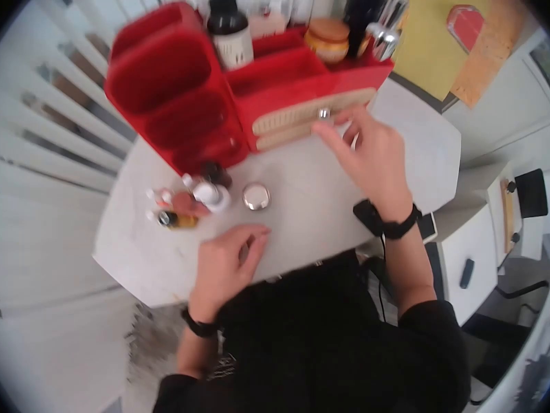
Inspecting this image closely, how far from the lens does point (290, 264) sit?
0.381m

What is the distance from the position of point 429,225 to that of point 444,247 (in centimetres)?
10.6

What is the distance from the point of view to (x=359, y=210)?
0.321 m

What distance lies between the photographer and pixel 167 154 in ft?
0.916

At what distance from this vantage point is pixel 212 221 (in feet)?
1.200

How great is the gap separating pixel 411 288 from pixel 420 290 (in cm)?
2.2

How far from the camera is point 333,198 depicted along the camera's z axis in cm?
35.9

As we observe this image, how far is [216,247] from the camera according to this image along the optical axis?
0.910ft

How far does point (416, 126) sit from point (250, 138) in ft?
1.174

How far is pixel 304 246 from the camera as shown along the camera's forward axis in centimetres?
37.3

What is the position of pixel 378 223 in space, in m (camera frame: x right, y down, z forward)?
(0.157, 0.025, 0.295)

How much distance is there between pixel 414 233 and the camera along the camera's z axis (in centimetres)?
27.9

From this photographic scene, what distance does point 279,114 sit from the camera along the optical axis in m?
0.255

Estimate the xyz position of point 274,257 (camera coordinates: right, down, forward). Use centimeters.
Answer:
(-0.1, 9.4, 38.0)

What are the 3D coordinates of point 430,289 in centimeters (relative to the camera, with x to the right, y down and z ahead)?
(28.8, 15.1, 28.9)
